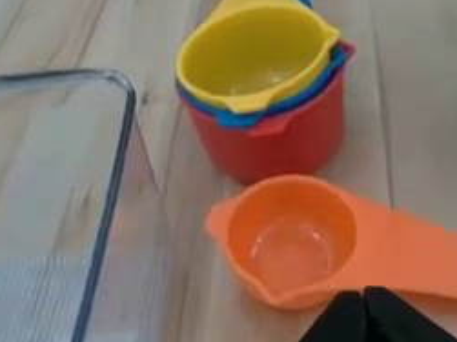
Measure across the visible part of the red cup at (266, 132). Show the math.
Real span ≈ 7.1 cm
Opposite edges: (205, 148), (343, 114)
Span in pixels = √((343 - 205)² + (148 - 114)²) = 142 px
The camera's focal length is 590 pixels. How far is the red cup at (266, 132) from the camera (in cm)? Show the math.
Depth = focal length × real span / span in pixels = 590 × 7.1 / 142 = 29.5 cm
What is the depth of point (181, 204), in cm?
30.9
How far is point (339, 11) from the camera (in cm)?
40.0
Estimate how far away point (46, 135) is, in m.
0.35
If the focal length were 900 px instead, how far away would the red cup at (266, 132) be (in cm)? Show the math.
Depth = focal length × real span / span in pixels = 900 × 7.1 / 142 = 45.0 cm
